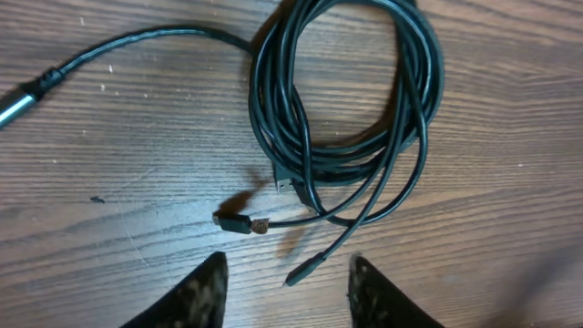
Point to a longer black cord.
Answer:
(116, 43)

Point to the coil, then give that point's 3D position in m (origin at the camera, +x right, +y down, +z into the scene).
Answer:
(351, 101), at (0.036, -0.038, 0.180)

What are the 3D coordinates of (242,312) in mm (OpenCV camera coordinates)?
(-40, 121, 240)

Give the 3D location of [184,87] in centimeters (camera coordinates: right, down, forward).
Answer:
(-5.8, -4.2, 15.8)

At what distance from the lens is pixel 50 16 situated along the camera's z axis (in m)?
0.133

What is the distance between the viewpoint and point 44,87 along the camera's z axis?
0.130 m

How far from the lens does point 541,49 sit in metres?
0.190

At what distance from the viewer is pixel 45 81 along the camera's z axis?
0.129 m

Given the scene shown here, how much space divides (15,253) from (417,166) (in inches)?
9.86

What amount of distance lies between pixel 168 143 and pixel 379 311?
0.474 ft

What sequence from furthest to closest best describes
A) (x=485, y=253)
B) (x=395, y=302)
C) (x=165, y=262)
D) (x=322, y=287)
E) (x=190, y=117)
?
1. (x=485, y=253)
2. (x=322, y=287)
3. (x=165, y=262)
4. (x=190, y=117)
5. (x=395, y=302)

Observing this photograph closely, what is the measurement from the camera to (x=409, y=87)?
169mm

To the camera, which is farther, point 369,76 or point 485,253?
point 485,253

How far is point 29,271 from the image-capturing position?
186 millimetres

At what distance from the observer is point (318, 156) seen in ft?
0.547

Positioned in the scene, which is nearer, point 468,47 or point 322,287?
point 468,47

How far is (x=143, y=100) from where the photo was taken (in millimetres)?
157

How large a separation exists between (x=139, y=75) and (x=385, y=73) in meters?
0.137

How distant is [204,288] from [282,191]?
0.125m
